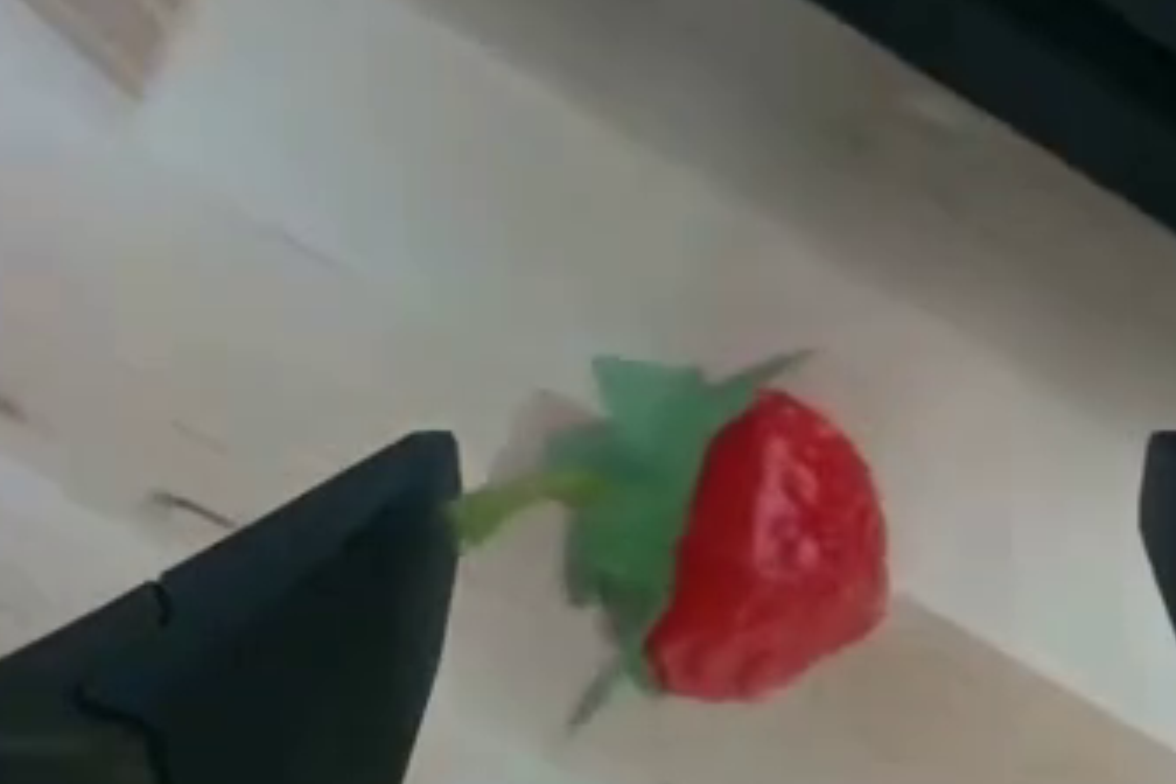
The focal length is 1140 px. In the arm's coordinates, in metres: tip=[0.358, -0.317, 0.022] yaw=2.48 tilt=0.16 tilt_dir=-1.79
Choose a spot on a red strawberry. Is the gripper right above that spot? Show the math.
Red strawberry: at (750, 547)
Where the gripper would land: (839, 403)
Offset right in the picture ~ -0.011 m
Offset up in the picture ~ -0.017 m
Picture right, in the arm's axes = (cos(yaw), sin(yaw)) = (cos(2.48), sin(2.48)) = (-0.789, 0.614)
Picture up, in the arm's axes = (-sin(yaw), cos(yaw)) = (-0.614, -0.789)
Move = offset right * picture right + offset up * picture up = -0.011 * (-0.789, 0.614) + (-0.017) * (-0.614, -0.789) = (0.019, 0.007) m
Target = tip + move = (0.358, -0.317) + (0.019, 0.007) = (0.377, -0.310) m
Distance to move = sqrt(0.019**2 + 0.007**2) = 0.02025 m
Lined up (within 0.02 m)? 0.02025 >= 0.02, so no
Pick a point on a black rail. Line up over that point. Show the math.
Black rail: at (1083, 47)
Where the gripper would land: (839, 403)
Offset right in the picture ~ 0.025 m
Offset up in the picture ~ 0.041 m
Picture right, in the arm's axes = (cos(yaw), sin(yaw)) = (cos(2.48), sin(2.48)) = (-0.789, 0.614)
Picture up, in the arm's axes = (-sin(yaw), cos(yaw)) = (-0.614, -0.789)
Move = offset right * picture right + offset up * picture up = 0.025 * (-0.789, 0.614) + 0.041 * (-0.614, -0.789) = (-0.045, -0.017) m
Target = tip + move = (0.358, -0.317) + (-0.045, -0.017) = (0.313, -0.334) m
Distance to move = sqrt((-0.045)**2 + (-0.017)**2) = 0.048 m
Already lined up (within 0.02 m)? 0.048 >= 0.02, so no
